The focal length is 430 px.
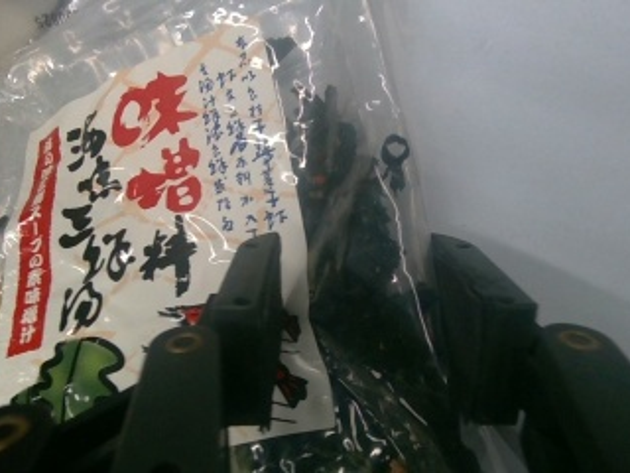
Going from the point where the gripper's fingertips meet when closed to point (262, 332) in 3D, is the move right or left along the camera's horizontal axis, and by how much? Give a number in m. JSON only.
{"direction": "left", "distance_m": 0.018}

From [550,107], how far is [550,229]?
0.04 metres

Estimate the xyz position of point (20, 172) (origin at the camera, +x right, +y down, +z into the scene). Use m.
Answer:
(-0.108, -0.024, 0.157)

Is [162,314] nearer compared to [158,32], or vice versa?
[162,314]

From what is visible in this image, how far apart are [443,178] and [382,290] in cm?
4.4

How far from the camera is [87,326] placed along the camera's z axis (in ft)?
0.39

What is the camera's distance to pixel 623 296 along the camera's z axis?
10.0cm

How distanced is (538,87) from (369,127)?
51 millimetres

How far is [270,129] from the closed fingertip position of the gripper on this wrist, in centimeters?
4.4

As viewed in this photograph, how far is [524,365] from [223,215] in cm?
8.0

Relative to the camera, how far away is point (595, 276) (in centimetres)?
10.3

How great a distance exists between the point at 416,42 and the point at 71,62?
0.426ft

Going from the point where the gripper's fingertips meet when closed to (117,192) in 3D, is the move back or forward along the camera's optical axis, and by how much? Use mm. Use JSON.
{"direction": "forward", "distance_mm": 20}

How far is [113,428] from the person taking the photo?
0.06 metres

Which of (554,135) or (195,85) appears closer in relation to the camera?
(554,135)

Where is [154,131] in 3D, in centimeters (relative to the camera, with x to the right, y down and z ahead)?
(-5.1, -3.3, 13.5)

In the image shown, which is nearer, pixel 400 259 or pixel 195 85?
pixel 400 259

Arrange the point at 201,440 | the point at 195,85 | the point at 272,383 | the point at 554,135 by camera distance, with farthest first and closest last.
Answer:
the point at 195,85 → the point at 554,135 → the point at 272,383 → the point at 201,440

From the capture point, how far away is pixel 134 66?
148 millimetres

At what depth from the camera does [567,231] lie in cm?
10.8

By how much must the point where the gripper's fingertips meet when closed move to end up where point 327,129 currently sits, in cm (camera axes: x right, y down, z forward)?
(-0.6, -3.6, 0.5)

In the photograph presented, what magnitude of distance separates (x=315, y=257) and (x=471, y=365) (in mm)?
45

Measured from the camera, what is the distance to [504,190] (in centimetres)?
11.6

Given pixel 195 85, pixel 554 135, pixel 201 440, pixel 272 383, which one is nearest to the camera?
pixel 201 440

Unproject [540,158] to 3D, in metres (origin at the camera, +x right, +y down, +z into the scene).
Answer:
(0.061, -0.021, 0.115)

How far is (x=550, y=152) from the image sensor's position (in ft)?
0.37

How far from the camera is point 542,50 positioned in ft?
0.40
